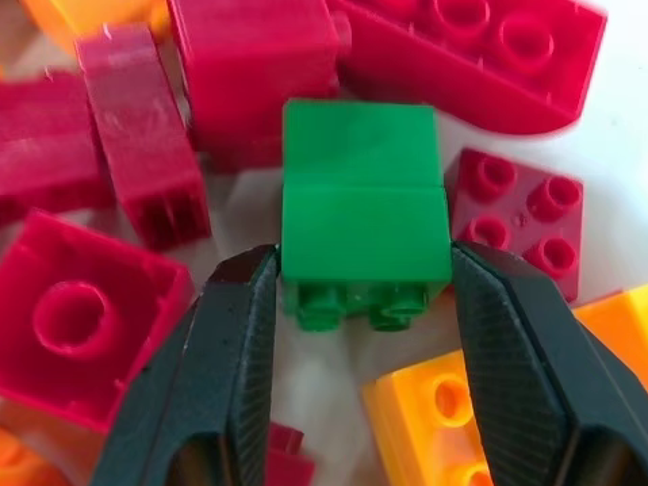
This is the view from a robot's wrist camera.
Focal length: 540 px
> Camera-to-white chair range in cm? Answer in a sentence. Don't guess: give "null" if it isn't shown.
null
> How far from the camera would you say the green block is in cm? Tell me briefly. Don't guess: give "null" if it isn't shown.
Roughly 9.5 cm.
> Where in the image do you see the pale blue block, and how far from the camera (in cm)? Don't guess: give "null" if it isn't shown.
null
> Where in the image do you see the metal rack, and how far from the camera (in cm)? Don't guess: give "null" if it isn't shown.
null
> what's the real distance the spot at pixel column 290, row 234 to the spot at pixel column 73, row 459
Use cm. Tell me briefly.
roughly 6.0 cm
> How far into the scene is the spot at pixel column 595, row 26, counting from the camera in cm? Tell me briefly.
About 10.9 cm from the camera.
